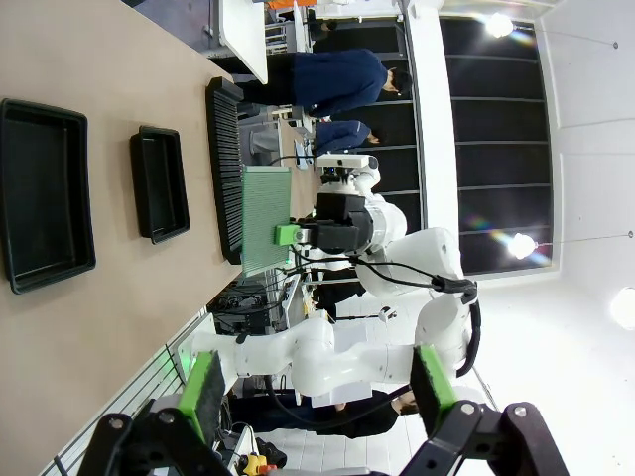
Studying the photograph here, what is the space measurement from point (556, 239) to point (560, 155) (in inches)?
53.86

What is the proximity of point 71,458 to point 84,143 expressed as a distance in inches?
19.63

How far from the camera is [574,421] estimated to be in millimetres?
2316

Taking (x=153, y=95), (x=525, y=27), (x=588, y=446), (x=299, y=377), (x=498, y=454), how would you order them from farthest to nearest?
1. (x=525, y=27)
2. (x=588, y=446)
3. (x=299, y=377)
4. (x=153, y=95)
5. (x=498, y=454)

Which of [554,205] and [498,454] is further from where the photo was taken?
[554,205]

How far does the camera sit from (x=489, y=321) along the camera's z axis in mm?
4240

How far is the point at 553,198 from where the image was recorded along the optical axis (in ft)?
16.062

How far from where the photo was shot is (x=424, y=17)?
4493mm

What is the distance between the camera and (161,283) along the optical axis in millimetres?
590

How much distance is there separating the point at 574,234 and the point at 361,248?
5373 millimetres

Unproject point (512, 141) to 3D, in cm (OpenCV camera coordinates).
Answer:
(301.6, -157.4, 485.4)

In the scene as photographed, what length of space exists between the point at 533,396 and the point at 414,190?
134.01 inches

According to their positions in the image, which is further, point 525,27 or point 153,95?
point 525,27

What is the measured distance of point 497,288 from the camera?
5.029 m

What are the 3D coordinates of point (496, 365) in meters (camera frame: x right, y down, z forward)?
(1.954, 1.343, 3.436)

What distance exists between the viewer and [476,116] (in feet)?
15.918

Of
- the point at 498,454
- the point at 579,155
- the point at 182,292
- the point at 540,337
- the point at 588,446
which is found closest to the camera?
the point at 498,454

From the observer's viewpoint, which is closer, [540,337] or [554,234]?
[540,337]

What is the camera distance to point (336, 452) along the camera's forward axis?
2760 mm

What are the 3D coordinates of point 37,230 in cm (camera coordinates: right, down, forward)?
(-31.0, -1.3, 31.0)

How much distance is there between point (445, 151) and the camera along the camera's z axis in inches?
195.62

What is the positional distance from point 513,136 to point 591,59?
6.060ft

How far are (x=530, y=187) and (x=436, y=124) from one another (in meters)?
1.849
